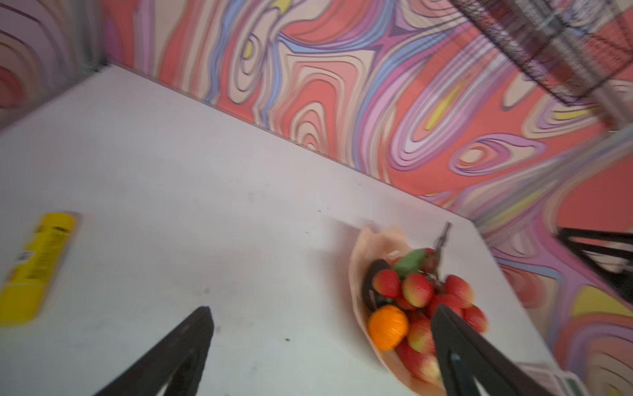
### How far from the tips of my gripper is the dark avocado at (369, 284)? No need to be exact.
Approximately 28 centimetres

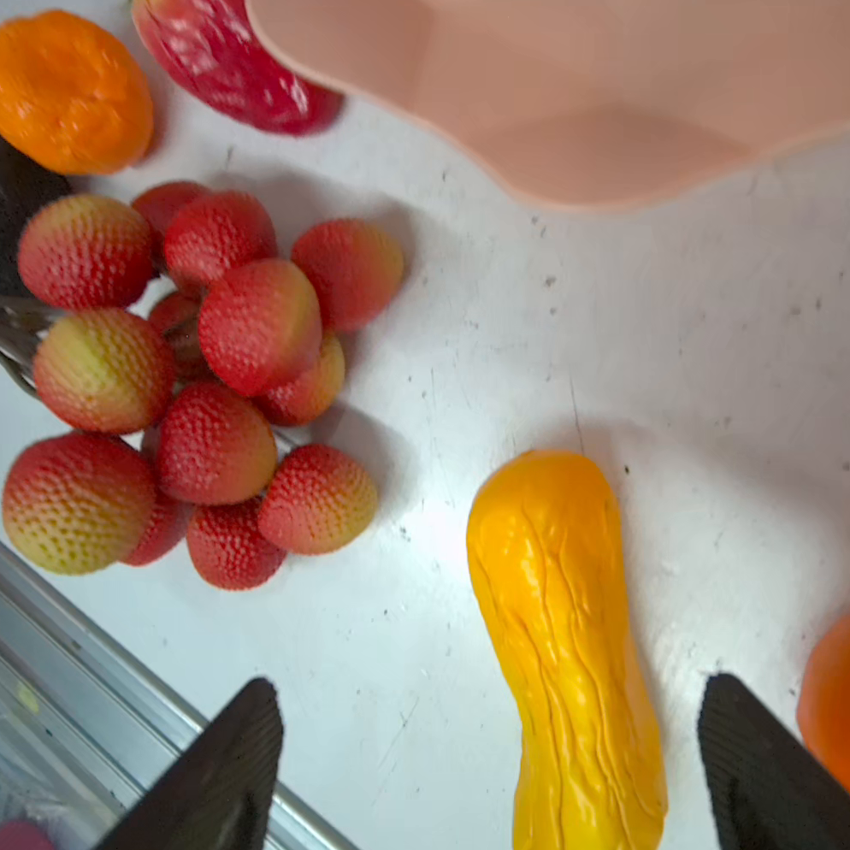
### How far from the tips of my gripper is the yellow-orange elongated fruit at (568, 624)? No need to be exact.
Approximately 7 centimetres

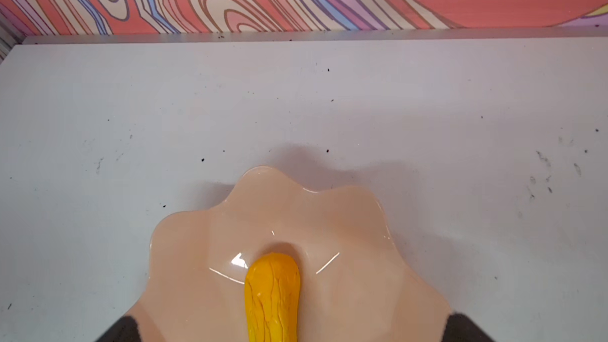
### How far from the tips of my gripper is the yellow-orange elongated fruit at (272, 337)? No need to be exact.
Approximately 18 centimetres

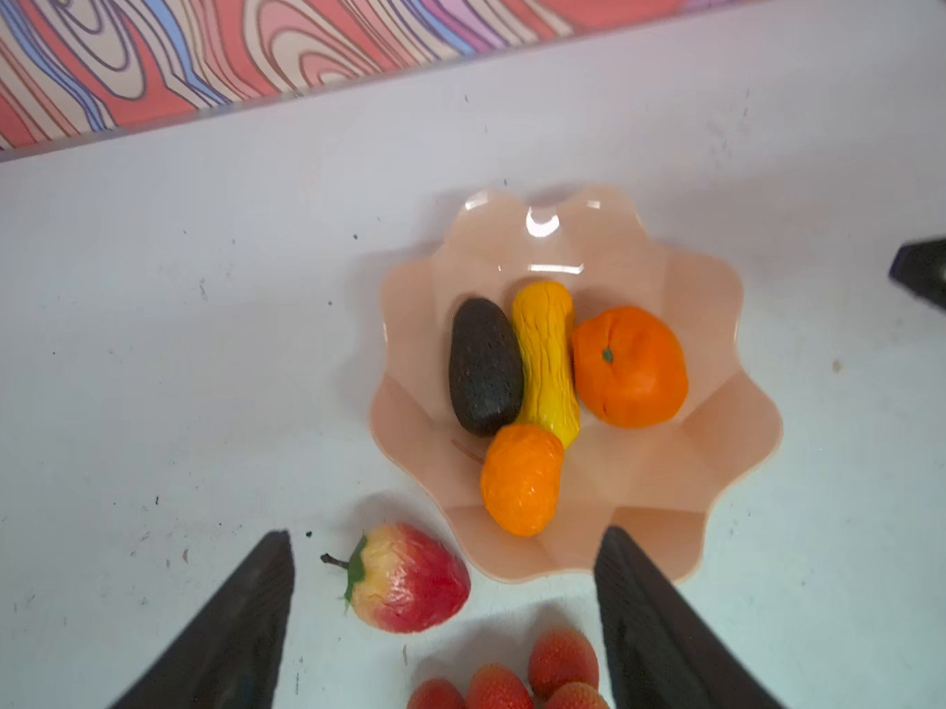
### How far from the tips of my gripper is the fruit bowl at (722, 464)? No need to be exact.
Approximately 25 centimetres

